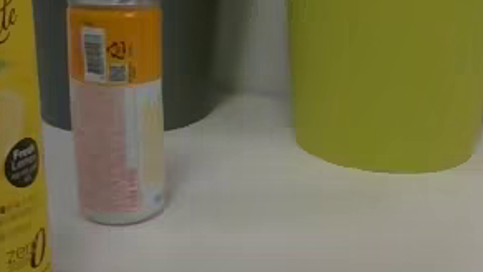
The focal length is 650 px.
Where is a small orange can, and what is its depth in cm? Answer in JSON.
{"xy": [116, 52], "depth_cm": 35.7}
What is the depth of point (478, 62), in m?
0.50
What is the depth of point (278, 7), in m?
0.66
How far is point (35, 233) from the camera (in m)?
0.28
